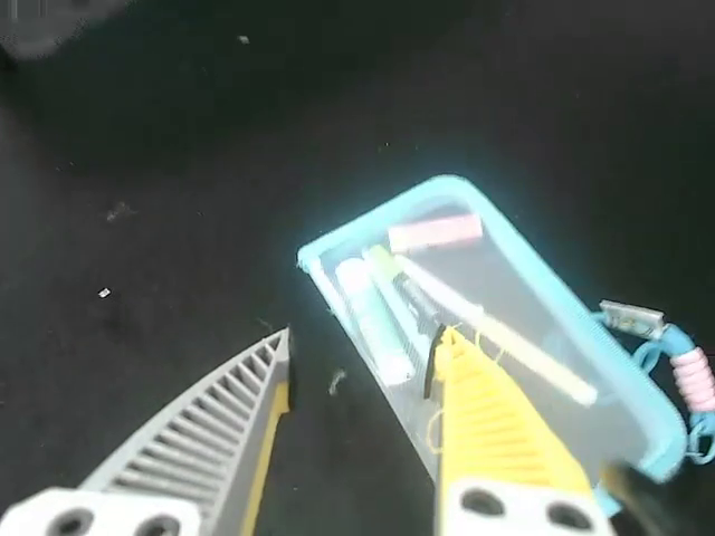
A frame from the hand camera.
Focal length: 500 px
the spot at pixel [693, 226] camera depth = 0.315m
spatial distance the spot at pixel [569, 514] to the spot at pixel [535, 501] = 0.005m
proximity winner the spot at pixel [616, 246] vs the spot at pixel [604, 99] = the spot at pixel [616, 246]
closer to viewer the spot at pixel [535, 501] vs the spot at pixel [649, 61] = the spot at pixel [535, 501]
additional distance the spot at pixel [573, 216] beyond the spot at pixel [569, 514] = 0.253m
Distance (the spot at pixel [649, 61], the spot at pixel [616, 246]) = 0.167m
